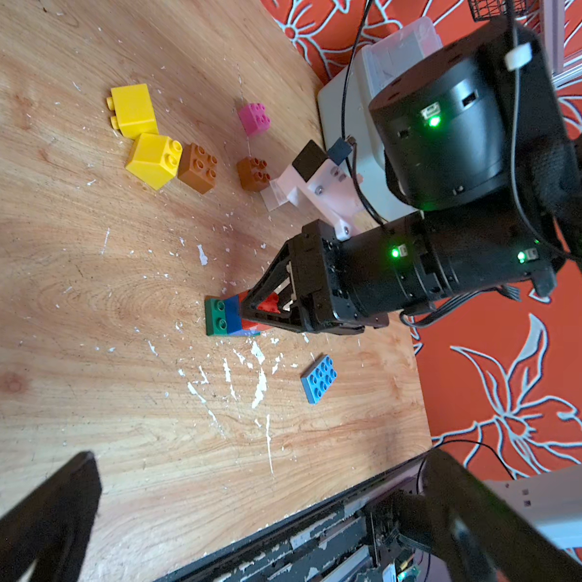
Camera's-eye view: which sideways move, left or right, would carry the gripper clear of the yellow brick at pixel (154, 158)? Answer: right
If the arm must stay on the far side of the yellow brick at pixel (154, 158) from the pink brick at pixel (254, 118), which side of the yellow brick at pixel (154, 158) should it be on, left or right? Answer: left
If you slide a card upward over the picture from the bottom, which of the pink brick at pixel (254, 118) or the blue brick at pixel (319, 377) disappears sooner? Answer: the blue brick
